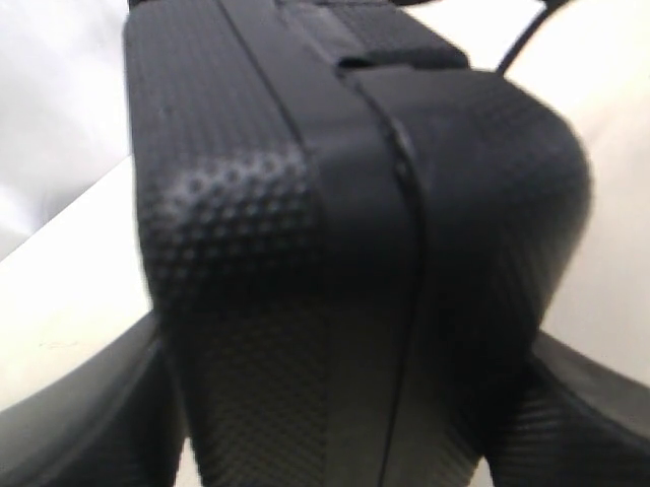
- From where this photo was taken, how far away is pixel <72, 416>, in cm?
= 6.9
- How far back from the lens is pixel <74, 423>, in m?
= 0.067
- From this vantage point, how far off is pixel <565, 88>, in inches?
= 12.9
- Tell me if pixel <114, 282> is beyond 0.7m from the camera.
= No
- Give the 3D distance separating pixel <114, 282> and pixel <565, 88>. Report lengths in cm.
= 35.2
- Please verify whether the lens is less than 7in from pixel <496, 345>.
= Yes
